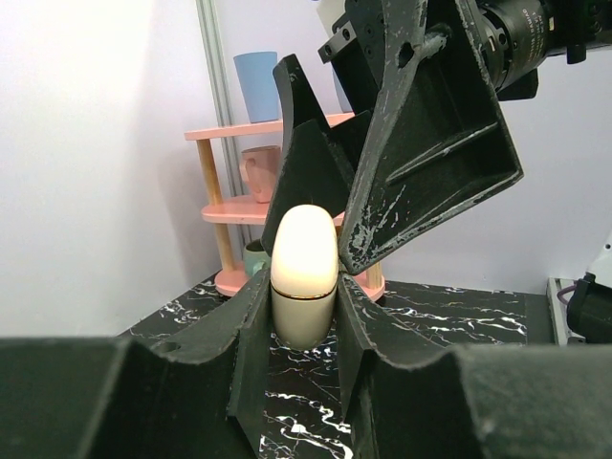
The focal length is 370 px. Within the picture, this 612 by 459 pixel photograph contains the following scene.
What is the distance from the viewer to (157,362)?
0.130ft

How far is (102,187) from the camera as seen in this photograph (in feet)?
2.265

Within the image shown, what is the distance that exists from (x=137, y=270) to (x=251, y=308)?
0.747 meters

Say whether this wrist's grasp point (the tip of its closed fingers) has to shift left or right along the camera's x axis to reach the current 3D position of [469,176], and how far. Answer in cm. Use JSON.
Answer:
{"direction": "right", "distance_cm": 6.9}

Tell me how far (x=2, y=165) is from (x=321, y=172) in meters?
0.565

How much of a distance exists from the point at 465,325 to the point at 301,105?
0.540 m

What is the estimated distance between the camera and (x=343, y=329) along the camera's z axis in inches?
4.14

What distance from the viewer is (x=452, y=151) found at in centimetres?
15.1

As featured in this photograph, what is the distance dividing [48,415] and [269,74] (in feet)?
2.533

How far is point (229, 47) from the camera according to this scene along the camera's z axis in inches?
34.73

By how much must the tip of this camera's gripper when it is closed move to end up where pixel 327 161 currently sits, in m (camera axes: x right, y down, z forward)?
(0.015, -0.064, 0.084)

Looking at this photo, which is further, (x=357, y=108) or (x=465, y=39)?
(x=357, y=108)

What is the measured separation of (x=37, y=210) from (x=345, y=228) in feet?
2.113

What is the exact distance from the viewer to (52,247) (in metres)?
0.619

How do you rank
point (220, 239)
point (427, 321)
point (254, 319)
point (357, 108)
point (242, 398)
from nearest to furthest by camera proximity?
point (242, 398)
point (254, 319)
point (357, 108)
point (427, 321)
point (220, 239)

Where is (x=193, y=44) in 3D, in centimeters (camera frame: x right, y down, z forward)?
(-26.3, -43.7, 85.6)

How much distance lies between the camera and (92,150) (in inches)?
26.28

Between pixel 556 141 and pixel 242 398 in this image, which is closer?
pixel 242 398

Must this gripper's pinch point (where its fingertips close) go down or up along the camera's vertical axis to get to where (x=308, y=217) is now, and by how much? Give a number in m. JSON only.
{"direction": "up", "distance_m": 0.025}

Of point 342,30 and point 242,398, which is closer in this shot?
point 242,398

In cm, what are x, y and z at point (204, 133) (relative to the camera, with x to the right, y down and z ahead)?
(-19.8, -19.1, 71.4)

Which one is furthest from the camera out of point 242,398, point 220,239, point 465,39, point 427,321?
point 220,239

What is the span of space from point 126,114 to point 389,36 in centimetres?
71.1

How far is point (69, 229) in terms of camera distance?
64.2 centimetres

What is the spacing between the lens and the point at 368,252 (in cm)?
13.7

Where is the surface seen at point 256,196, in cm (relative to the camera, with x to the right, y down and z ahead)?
(-10.7, -7.7, 79.2)

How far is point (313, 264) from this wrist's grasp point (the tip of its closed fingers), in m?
0.036
